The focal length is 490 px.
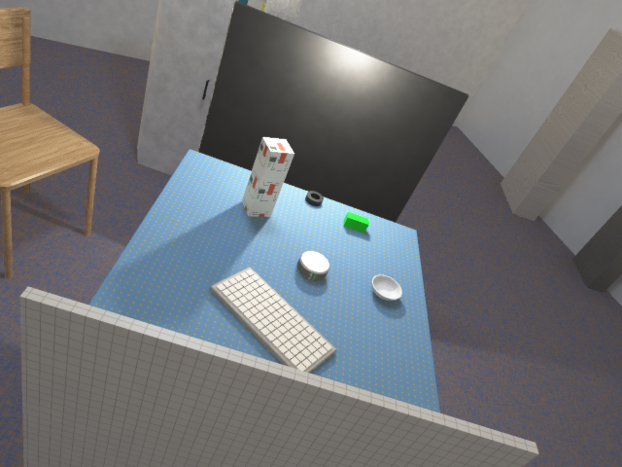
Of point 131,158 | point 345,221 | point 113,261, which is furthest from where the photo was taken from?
point 131,158

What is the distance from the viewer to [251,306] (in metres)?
1.123

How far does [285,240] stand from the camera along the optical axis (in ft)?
4.511

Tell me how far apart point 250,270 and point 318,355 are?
27.5 cm

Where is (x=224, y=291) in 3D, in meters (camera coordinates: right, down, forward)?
(-0.202, 0.134, 1.130)

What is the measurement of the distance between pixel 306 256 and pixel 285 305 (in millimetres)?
179

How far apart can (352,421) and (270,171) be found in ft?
2.406

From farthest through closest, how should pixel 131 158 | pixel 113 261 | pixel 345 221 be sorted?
1. pixel 131 158
2. pixel 113 261
3. pixel 345 221

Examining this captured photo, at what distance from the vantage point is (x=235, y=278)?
117.4 cm

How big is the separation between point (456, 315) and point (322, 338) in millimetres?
1757

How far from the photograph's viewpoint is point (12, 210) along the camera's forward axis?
2.166 metres

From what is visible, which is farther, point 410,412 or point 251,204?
point 251,204

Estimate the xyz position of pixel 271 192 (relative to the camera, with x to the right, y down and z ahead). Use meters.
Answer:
(-0.110, -0.116, 1.369)

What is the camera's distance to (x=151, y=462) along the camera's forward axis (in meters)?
0.920

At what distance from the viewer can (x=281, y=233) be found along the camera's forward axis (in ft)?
4.578

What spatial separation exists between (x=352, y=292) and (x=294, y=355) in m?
0.304

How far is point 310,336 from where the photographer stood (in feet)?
3.667

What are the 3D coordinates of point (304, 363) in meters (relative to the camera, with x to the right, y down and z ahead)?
(-0.014, 0.280, 1.054)

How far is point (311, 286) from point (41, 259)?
1351 millimetres

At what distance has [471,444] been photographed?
78.2 cm

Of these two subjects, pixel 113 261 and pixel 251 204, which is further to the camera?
pixel 113 261

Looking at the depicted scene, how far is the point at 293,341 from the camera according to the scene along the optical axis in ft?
3.567
